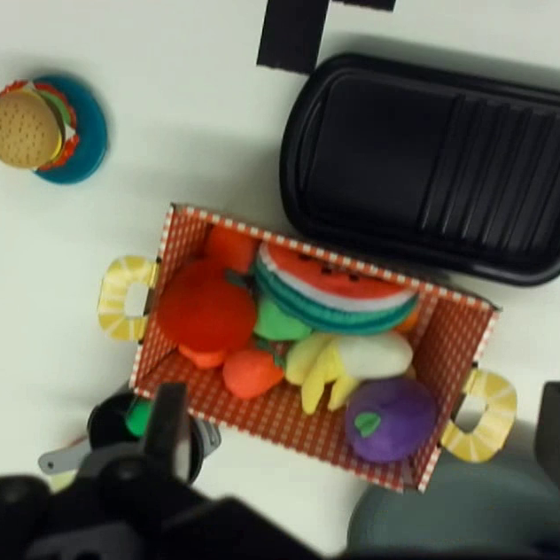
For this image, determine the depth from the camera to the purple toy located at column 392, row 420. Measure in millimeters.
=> 518 mm or so.
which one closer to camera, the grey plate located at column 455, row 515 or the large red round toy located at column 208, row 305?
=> The large red round toy, by the look of it.
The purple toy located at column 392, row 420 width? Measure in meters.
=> 0.077 m, roughly.
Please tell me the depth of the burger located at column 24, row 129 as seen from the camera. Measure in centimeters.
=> Looks like 55.2 cm.
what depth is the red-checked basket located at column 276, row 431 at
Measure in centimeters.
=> Roughly 57.3 cm.
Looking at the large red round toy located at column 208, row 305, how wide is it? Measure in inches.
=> 3.2 in wide.
